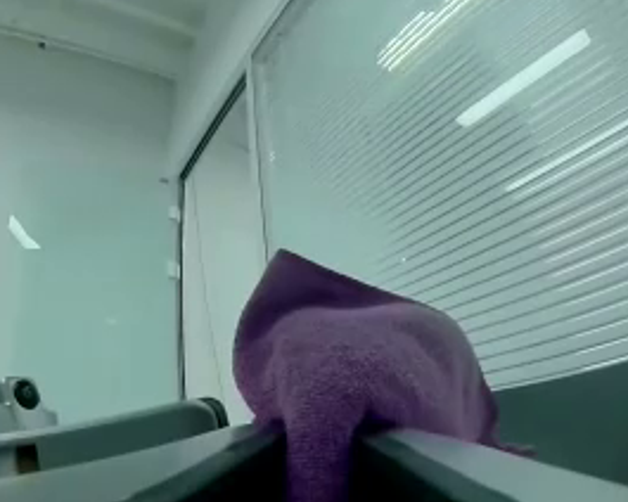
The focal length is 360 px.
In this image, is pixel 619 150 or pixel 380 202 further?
pixel 380 202

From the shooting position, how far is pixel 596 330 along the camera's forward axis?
37.2 centimetres

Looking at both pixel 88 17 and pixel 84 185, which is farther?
pixel 88 17

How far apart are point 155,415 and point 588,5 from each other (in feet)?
2.302

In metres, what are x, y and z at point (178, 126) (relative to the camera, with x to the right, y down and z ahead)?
(-0.846, -0.777, 2.092)

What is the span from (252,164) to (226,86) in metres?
0.623

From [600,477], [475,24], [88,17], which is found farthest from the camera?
[88,17]

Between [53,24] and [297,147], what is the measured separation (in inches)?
91.15

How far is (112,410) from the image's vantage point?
141.7cm

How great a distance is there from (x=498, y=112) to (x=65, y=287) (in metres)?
1.845

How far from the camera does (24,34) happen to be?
1821 mm

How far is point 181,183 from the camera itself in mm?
2065

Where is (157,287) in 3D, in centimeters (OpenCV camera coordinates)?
(-80.9, 19.2, 176.6)

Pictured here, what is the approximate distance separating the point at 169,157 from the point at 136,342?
3.763 feet

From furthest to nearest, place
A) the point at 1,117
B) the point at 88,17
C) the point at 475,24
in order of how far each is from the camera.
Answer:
the point at 88,17 > the point at 1,117 > the point at 475,24

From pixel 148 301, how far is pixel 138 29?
1.950 meters

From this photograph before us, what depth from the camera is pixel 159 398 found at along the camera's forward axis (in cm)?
154.6

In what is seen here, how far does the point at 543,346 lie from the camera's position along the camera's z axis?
1.393 ft

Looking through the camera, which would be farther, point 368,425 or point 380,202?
point 380,202

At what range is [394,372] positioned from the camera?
0.110 metres

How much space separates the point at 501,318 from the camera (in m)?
0.483

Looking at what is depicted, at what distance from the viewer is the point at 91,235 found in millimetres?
1680

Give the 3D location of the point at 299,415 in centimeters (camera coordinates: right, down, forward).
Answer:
(-0.4, 4.8, 10.0)
